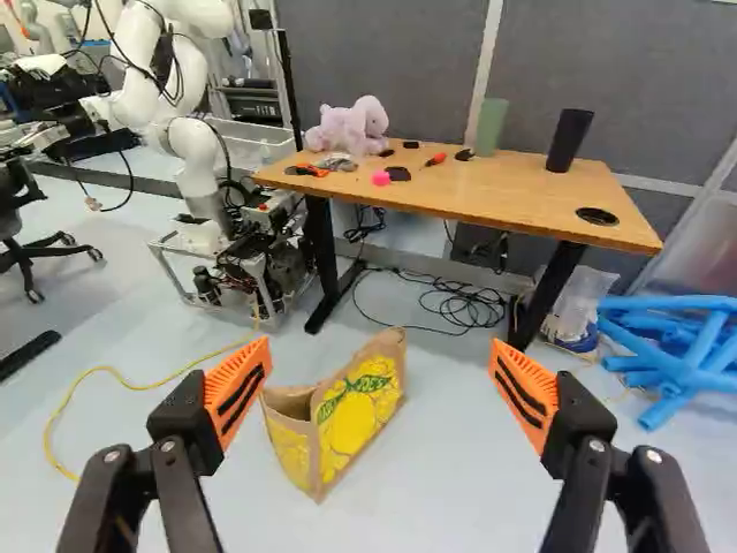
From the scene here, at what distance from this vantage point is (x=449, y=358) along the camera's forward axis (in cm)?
118.3

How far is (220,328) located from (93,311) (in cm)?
72.9

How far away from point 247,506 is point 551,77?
1.67m

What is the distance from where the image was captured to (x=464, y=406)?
1.02m

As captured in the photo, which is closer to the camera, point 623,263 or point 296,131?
point 296,131

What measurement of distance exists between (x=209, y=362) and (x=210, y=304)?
28.0 cm

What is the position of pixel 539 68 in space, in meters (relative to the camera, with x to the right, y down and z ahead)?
(0.545, -0.742, 0.912)

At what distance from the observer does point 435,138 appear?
1.16 m

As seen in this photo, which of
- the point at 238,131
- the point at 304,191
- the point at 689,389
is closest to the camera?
the point at 304,191

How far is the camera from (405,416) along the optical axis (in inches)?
39.30

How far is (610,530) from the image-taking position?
0.74 metres

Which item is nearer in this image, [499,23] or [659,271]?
[499,23]

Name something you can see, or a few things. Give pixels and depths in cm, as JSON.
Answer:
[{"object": "black cylinder", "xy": [567, 139], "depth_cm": 81.4}, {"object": "pale blue-grey floor", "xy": [404, 512], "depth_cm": 78.7}, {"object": "green cylinder", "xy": [491, 125], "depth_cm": 91.8}, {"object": "yellow-and-brown printed bag", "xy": [357, 421], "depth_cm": 87.3}, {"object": "pink plush toy", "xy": [349, 125], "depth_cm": 91.2}]

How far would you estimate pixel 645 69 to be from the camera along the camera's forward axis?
83.2 centimetres

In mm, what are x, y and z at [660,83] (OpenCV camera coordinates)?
(911, -660, 840)

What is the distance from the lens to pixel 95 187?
2.61 m

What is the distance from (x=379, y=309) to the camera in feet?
4.61

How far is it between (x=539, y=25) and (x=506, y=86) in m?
0.18
